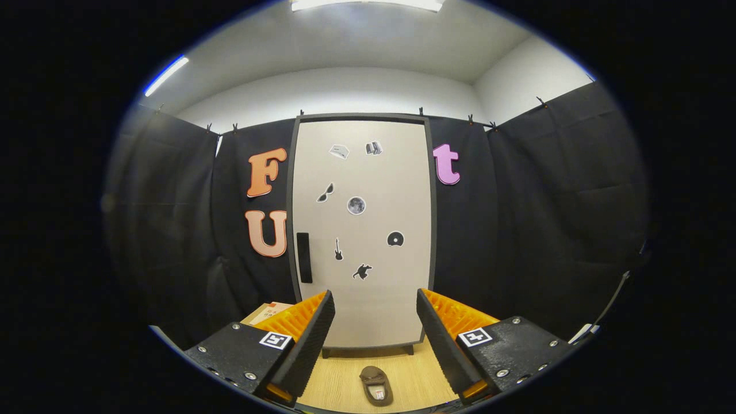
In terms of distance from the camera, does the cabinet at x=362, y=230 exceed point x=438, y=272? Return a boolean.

false

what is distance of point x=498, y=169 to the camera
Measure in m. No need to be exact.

0.95 m

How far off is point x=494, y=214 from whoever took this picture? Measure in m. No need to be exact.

0.96 m

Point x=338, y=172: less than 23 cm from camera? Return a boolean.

false

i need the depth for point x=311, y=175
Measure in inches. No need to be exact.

17 in

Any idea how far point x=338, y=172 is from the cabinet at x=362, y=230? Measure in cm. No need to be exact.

17 cm

